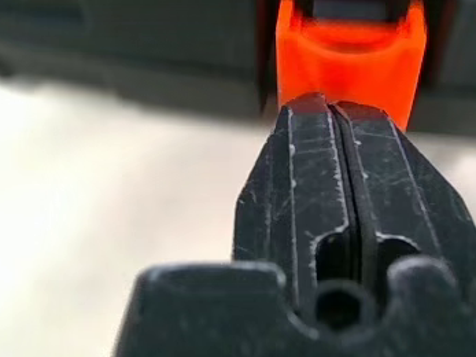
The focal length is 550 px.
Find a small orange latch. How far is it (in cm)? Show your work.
Pixel: (350, 62)
Edges: (277, 56), (419, 65)
Size in pixels = sqrt((419 - 277)**2 + (65 - 56)**2) = 142 px
Real size ~ 2.9 cm
Distance from the camera = focal length * real size / size in pixels = 550 * 2.9 / 142 = 11.2 cm
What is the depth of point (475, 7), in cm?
9.7
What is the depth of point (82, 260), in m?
0.128
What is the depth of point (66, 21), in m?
0.118
